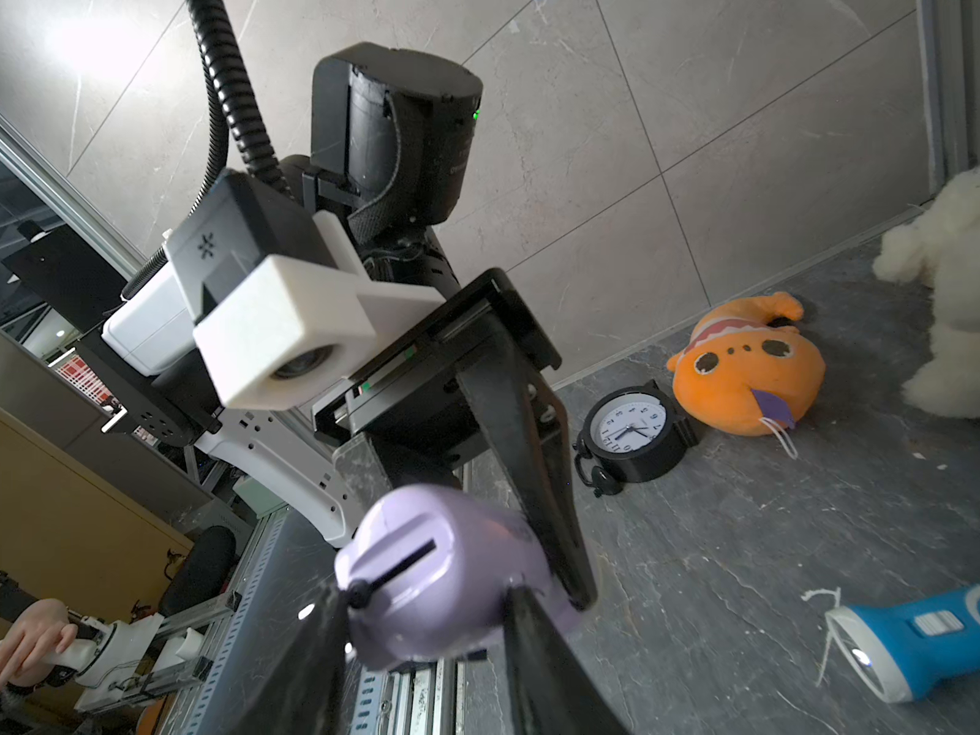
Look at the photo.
Do you need to move left to be aligned with the orange toy? Return a boolean.
False

Does reaching the alarm clock mean moving the hand left or right?
Right.

From the fingertips, how far forward (along the gripper axis) is the alarm clock?
32.4 cm.

